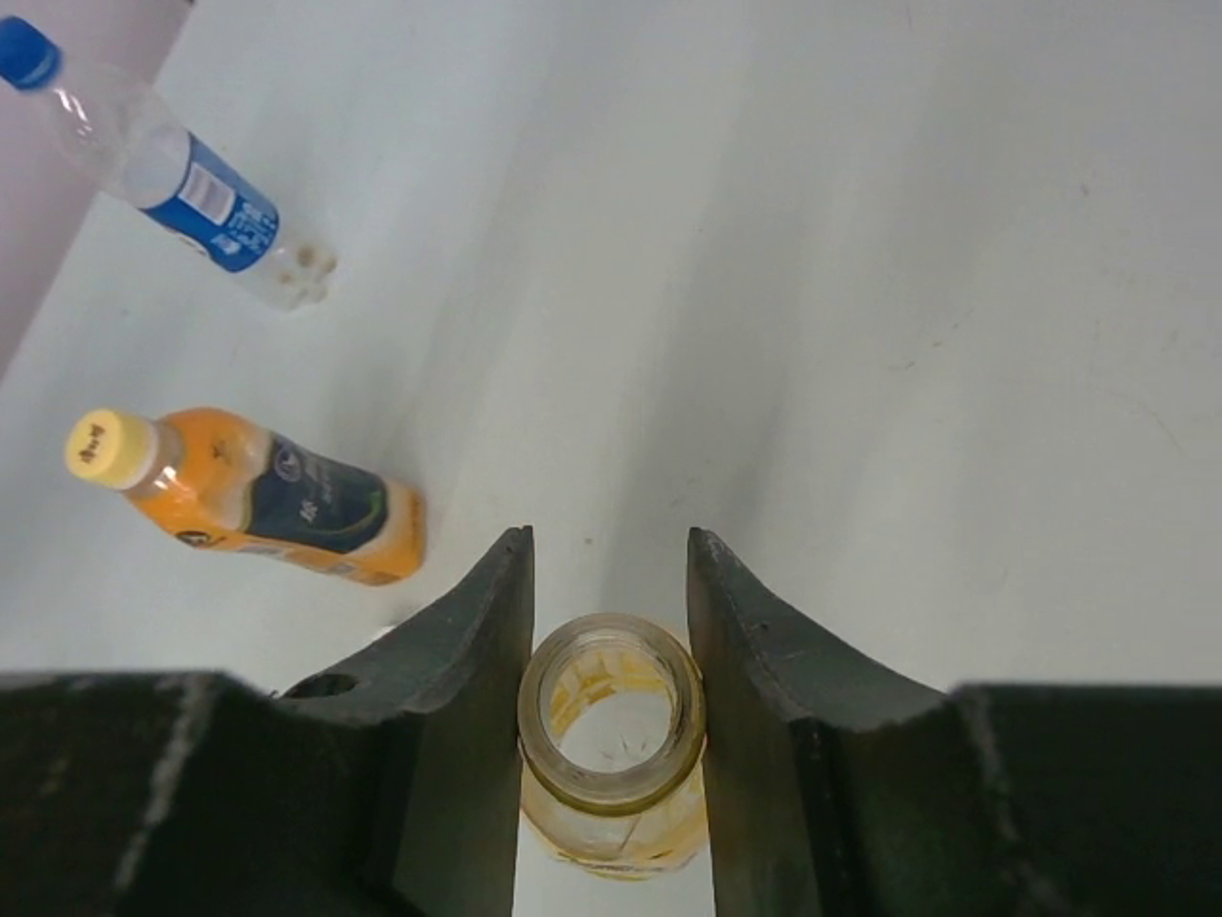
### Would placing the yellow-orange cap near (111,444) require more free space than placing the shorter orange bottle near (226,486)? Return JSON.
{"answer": "no"}

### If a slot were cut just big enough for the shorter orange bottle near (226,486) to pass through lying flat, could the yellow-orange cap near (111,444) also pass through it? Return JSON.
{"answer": "yes"}

